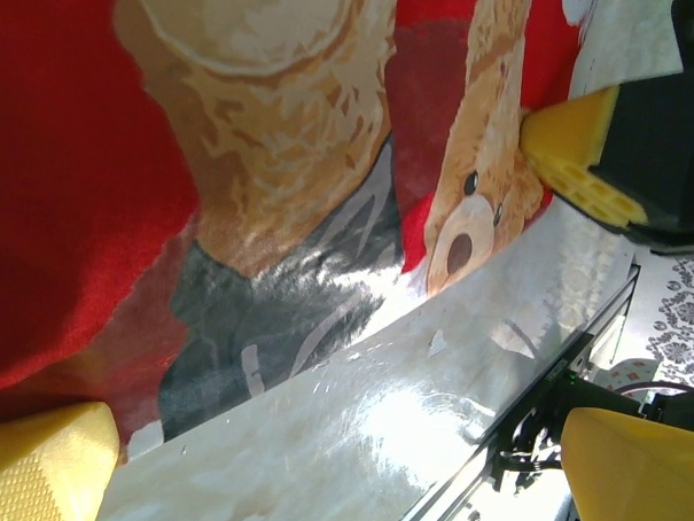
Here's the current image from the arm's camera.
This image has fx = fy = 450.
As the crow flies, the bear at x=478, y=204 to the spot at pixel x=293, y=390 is 10.1 centimetres.
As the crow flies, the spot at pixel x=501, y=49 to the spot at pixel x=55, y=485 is 17.1 centimetres.
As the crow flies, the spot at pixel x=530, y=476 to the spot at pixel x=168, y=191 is 42.3 centimetres.
